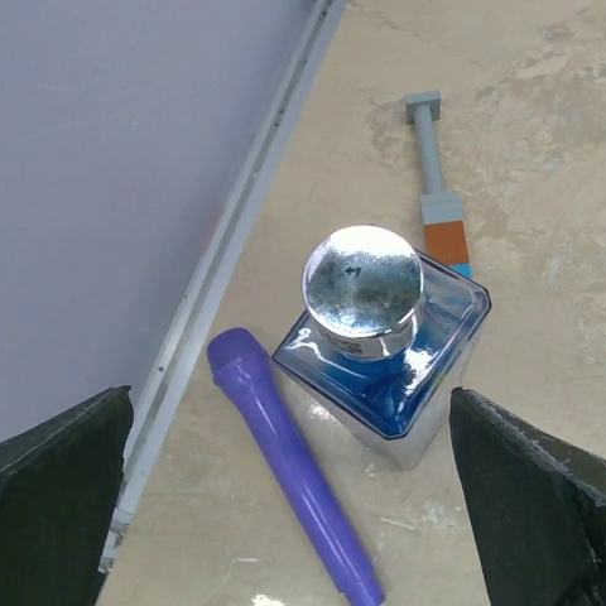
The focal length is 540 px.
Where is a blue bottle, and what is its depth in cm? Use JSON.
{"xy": [375, 347], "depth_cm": 14.8}
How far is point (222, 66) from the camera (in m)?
0.507
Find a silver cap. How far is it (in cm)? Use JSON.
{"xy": [364, 265], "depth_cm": 14.5}
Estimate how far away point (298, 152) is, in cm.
53.6
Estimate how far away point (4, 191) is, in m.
0.327
